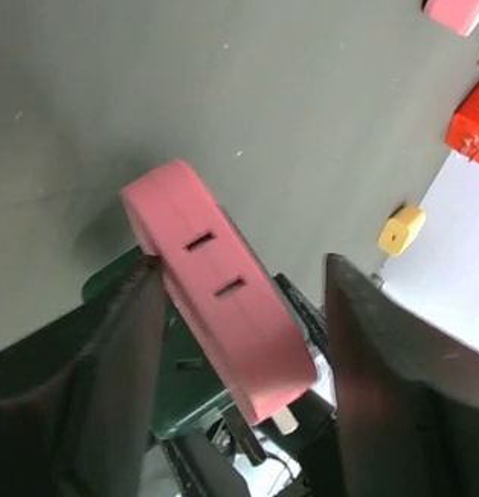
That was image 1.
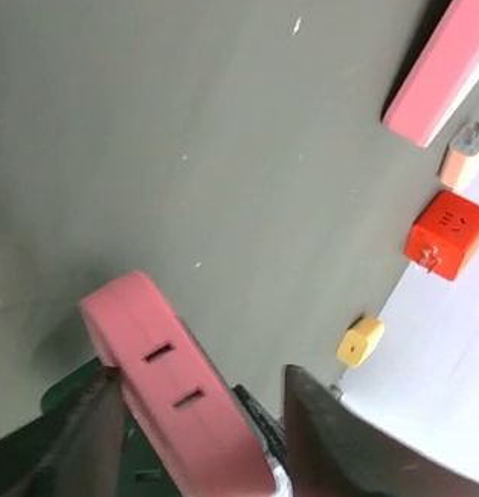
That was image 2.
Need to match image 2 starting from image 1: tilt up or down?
up
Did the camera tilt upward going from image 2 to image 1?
no
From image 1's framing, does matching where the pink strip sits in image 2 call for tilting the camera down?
no
